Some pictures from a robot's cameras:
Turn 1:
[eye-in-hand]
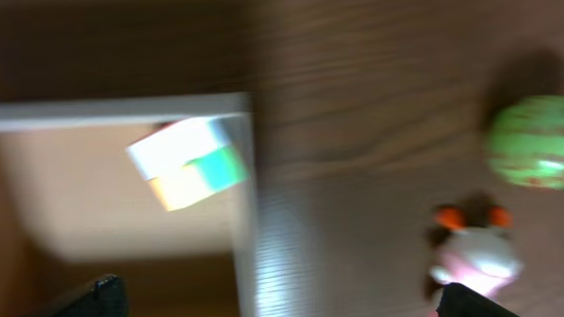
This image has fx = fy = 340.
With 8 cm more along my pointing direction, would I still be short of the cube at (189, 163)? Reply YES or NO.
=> YES
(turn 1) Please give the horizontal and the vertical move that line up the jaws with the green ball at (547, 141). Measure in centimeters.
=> 17.2 cm to the right, then 0.7 cm up
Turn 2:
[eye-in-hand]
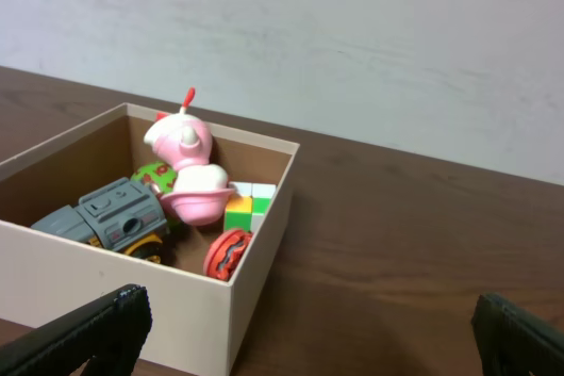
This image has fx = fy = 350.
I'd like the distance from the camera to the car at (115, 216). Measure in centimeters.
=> Approx. 24.6 cm
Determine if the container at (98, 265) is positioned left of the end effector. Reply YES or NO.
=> YES
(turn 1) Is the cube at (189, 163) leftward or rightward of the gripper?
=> Left
